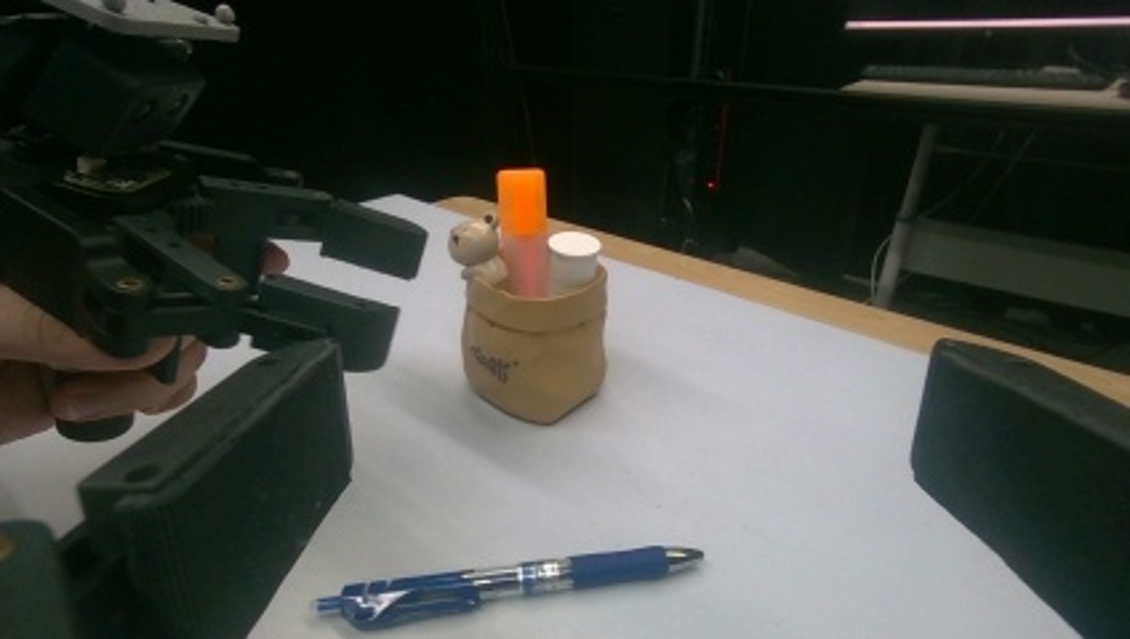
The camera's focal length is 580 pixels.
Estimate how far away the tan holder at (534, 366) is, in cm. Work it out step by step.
Actual size ≈ 7.9 cm
Opposite edges: (462, 346), (603, 346)
Apparent size = 603 - 462 = 141 px
Depth = focal length * actual size / apparent size = 580 * 7.9 / 141 = 32.5 cm
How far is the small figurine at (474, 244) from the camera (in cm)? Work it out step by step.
Actual size ≈ 2.9 cm
Opposite edges: (470, 222), (481, 277)
Apparent size = sqrt((481 - 470)^2 + (277 - 222)^2) = 56 px
Depth = focal length * actual size / apparent size = 580 * 2.9 / 56 = 30.0 cm
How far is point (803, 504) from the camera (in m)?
0.27
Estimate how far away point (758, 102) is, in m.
1.11
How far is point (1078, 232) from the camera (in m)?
1.61
